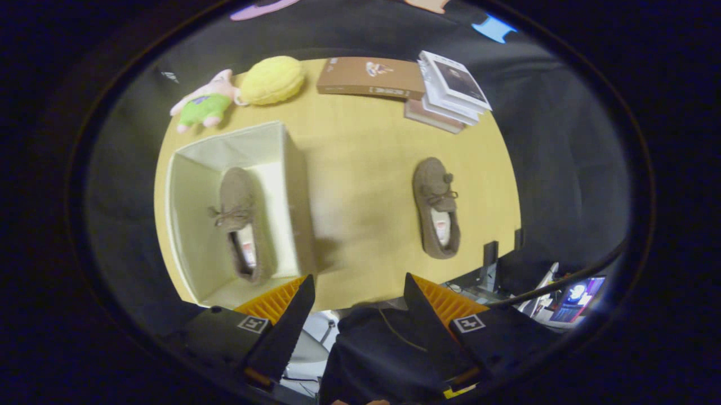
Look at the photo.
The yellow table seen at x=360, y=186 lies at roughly 37 centimetres from the camera.
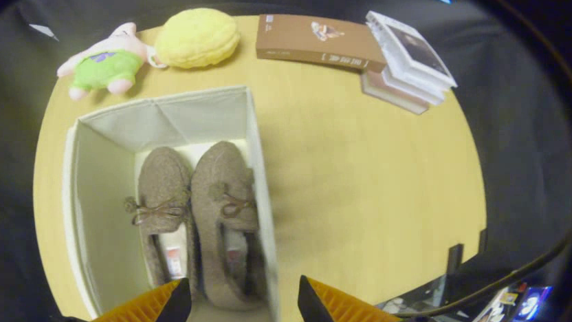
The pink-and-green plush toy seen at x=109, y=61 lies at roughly 27 centimetres from the camera.
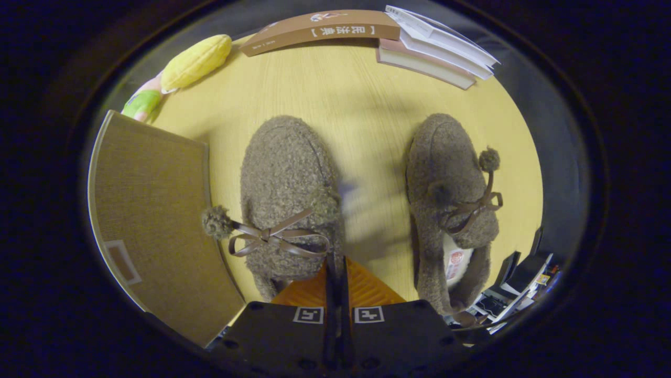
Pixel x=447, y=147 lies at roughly 12 centimetres from the camera.
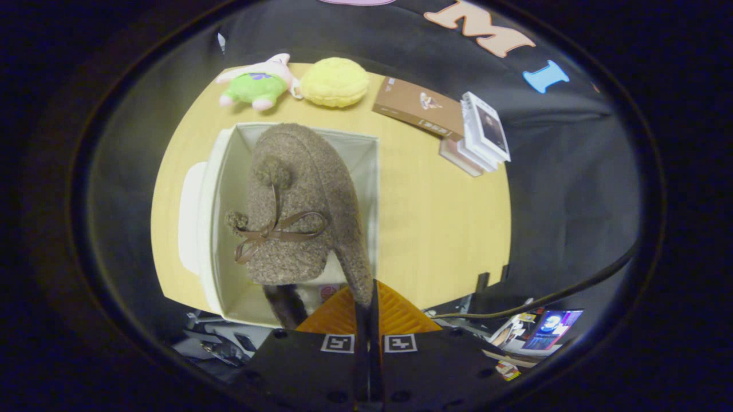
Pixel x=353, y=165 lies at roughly 30 centimetres from the camera.
